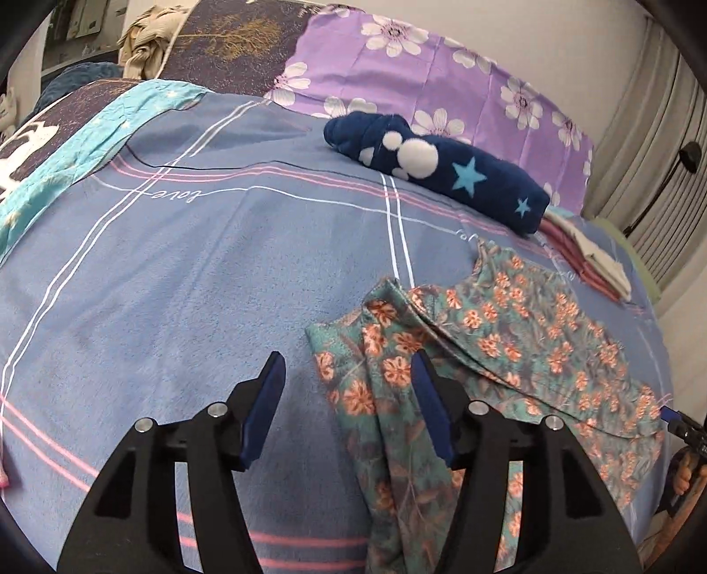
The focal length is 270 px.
What's the straight distance from the spot at pixel (145, 256) over to the spot at pixel (336, 246)?
A: 10 centimeters B: 17 centimeters
-> B
What's the z-distance of the spot at pixel (336, 246) from the camera?
A: 44 centimeters B: 12 centimeters C: 23 centimeters D: 6 centimeters
-> C
which one is more distant the spot at pixel (427, 228) or the spot at pixel (560, 264)
A: the spot at pixel (560, 264) B: the spot at pixel (427, 228)
-> A
I'd like the distance from the camera to the spot at pixel (213, 284).
A: 17 centimeters B: 37 centimeters
-> A
what is distance of the spot at pixel (408, 288) to the camera
A: 21 centimeters B: 39 centimeters C: 12 centimeters D: 70 centimeters
-> A
How far away from the viewer does the spot at pixel (369, 418) sit?
A: 41 centimeters B: 22 centimeters C: 6 centimeters D: 12 centimeters
-> D
How much distance separates the camera from the spot at pixel (145, 256)?
A: 4 centimeters B: 18 centimeters C: 2 centimeters D: 8 centimeters
-> B
